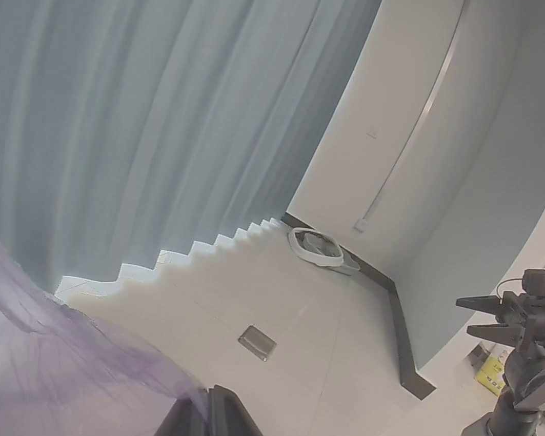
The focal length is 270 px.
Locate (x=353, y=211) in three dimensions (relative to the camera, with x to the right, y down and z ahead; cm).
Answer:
(66.3, -5.9, 221.4)

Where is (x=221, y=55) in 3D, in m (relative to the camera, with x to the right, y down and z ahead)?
(-0.120, -0.455, 0.683)

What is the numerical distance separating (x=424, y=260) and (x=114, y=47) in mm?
2118

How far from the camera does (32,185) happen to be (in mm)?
391

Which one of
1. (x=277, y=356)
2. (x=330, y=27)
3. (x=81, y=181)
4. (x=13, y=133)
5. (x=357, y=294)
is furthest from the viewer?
(x=357, y=294)

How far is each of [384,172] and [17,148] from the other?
2.23 m

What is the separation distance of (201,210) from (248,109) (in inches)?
16.54

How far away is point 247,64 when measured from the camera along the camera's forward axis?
0.85 m

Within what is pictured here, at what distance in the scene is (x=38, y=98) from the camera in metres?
0.34

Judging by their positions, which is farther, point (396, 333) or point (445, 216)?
point (445, 216)

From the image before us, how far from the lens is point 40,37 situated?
0.30m

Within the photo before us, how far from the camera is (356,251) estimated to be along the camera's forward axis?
2.24 meters

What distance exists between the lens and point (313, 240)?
2082 mm

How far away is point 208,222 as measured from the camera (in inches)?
45.85

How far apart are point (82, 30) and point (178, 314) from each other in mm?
784

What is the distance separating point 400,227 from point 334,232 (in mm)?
531

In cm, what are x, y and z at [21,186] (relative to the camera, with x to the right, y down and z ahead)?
(-49.0, -8.3, 38.2)

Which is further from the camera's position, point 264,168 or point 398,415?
point 264,168

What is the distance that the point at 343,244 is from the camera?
2.26m

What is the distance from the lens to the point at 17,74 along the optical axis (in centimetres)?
29.7

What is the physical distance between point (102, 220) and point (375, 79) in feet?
7.23

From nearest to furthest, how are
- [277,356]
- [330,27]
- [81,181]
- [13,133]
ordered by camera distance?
[13,133]
[81,181]
[277,356]
[330,27]

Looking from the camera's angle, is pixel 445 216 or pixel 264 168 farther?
pixel 445 216
